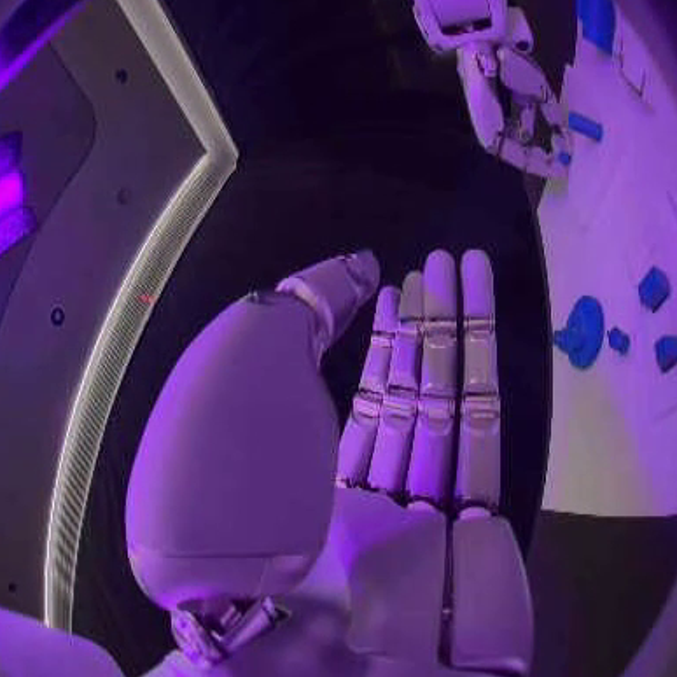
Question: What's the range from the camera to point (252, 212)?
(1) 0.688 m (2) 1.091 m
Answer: (2) 1.091 m

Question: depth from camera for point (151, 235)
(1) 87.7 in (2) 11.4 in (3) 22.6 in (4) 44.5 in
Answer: (4) 44.5 in

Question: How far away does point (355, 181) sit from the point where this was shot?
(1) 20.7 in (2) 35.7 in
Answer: (2) 35.7 in

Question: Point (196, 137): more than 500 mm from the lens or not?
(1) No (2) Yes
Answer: (2) Yes

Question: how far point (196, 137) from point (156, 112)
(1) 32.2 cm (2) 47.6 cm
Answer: (1) 32.2 cm

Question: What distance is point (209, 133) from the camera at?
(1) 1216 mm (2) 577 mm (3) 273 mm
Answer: (1) 1216 mm

